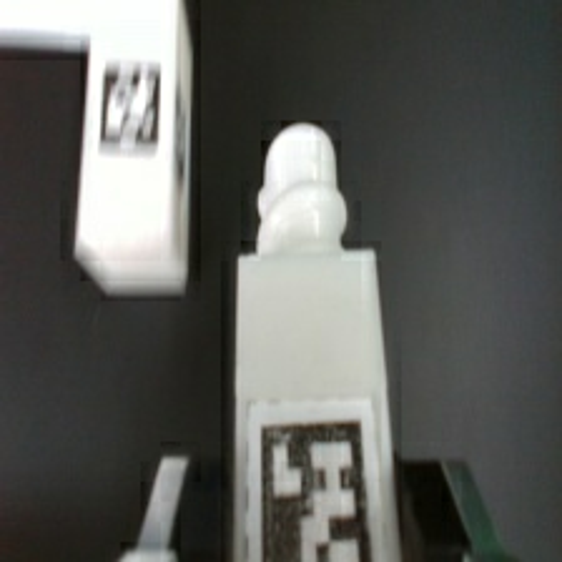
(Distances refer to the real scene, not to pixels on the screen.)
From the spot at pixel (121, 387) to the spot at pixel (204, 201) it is 0.052 m.
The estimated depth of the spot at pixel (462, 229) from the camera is 0.172 m.
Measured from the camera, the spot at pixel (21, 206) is 0.159 m away.
